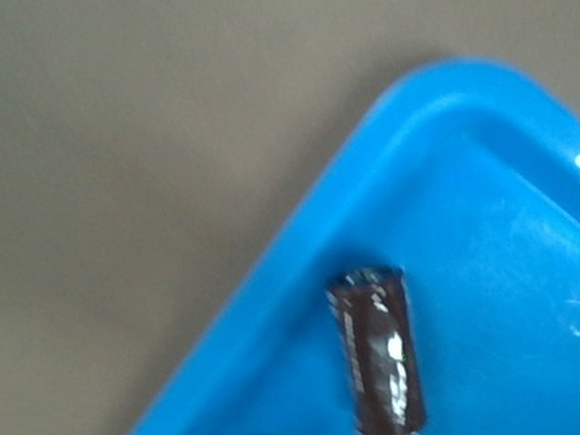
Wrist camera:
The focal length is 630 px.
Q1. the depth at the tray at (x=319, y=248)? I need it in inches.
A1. 8.3 inches

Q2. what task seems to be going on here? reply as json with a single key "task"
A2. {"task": "picking up or placing a small item in a tray"}

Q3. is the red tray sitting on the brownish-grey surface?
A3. the tray is blue, not red

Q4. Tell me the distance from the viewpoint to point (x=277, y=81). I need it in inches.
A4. 9.3 inches

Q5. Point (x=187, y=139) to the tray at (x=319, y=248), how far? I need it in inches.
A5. 2.8 inches

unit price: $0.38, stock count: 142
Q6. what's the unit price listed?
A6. $0.38

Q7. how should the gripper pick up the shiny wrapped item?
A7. gently, by its sides, without crushing it

